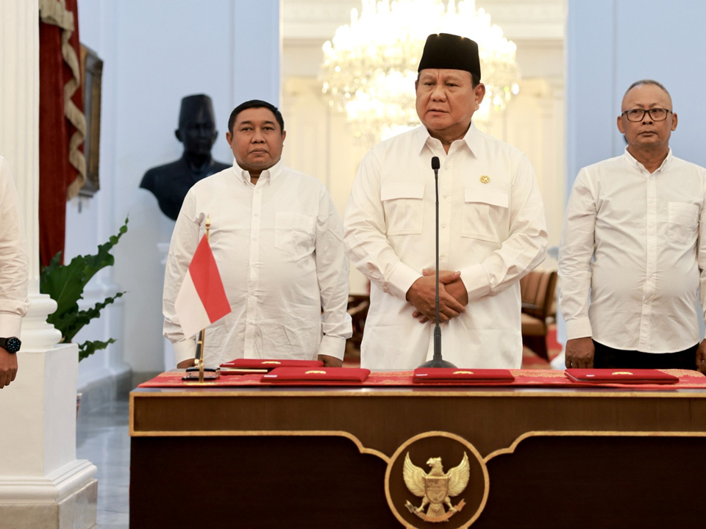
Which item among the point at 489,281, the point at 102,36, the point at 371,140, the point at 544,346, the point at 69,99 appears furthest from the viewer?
the point at 371,140

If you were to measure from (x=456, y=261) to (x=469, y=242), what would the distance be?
0.22 feet

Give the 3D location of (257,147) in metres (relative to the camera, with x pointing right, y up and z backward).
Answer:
(-0.33, 0.40, -3.13)

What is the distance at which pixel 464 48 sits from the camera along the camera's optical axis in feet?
8.66

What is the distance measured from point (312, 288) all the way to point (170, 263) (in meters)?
0.49

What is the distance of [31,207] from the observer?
10.9 feet

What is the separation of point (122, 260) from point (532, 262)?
188 inches

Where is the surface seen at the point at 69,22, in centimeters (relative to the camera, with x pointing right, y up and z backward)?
(-155, 133, -501)

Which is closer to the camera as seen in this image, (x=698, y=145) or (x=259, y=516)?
(x=259, y=516)

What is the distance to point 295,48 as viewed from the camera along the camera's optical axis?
40.0ft

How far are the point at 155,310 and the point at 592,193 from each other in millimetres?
4363

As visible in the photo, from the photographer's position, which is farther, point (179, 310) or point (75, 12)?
point (75, 12)

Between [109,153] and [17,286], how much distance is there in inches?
175

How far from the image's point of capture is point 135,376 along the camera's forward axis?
22.5 feet

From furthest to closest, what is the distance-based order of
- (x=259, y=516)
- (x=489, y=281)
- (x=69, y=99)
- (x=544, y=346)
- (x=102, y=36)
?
(x=544, y=346) → (x=102, y=36) → (x=69, y=99) → (x=489, y=281) → (x=259, y=516)

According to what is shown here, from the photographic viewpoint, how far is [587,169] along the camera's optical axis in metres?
3.22

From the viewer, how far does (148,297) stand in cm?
685

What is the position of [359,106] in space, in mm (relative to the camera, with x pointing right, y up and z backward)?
(70, 1595, -9327)

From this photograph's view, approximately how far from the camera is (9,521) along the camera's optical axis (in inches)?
120

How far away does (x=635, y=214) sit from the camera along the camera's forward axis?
3.13 m

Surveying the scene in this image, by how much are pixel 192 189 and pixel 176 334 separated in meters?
0.52

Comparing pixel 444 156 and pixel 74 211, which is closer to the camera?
pixel 444 156

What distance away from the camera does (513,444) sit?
1.84 m
